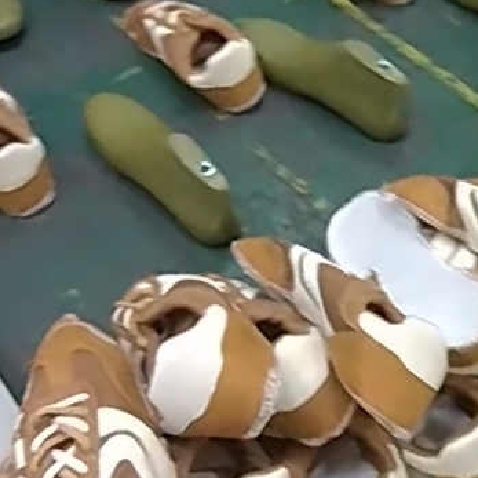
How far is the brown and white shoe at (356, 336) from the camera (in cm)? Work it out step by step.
Edges: (235, 242), (421, 427)
Actual span across the view ≈ 19.2 cm
Span in pixels = sqrt((421 - 235)^2 + (427 - 242)^2) = 262 px
Focal length ≈ 770 px
Depth = focal length * actual span / span in pixels = 770 * 19.2 / 262 = 56.4 cm
